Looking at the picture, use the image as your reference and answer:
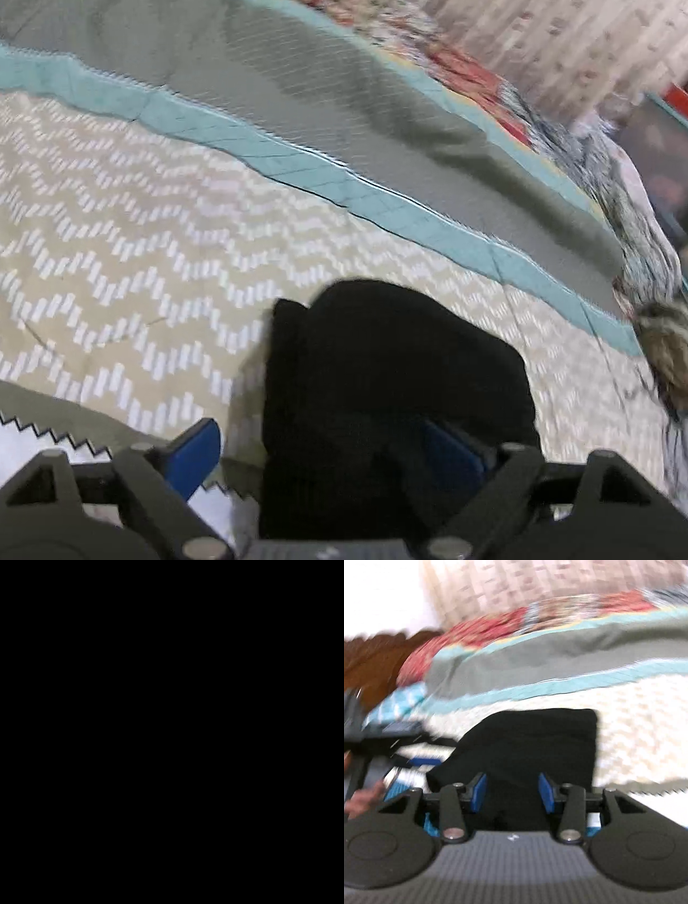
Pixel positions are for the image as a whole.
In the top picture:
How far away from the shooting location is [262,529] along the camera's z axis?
0.496ft

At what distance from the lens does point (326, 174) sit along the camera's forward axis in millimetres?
415

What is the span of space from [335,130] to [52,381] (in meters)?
0.44

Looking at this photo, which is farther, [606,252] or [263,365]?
[606,252]

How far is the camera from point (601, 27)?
983mm

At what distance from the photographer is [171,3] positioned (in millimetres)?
420

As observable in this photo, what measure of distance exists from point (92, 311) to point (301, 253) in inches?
6.41

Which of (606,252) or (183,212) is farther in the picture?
(606,252)

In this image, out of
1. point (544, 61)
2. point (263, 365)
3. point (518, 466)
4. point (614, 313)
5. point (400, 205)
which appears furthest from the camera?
point (544, 61)

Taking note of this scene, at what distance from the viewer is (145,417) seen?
0.16 meters

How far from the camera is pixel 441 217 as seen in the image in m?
0.49

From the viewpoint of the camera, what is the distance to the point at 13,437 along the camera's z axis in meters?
0.12

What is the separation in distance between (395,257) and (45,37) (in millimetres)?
488

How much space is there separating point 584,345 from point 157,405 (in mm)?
508

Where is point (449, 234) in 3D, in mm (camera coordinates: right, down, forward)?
(125, -55, 469)

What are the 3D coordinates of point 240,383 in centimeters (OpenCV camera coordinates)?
(-5.5, 5.4, 20.5)

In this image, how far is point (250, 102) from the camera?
43.9 cm
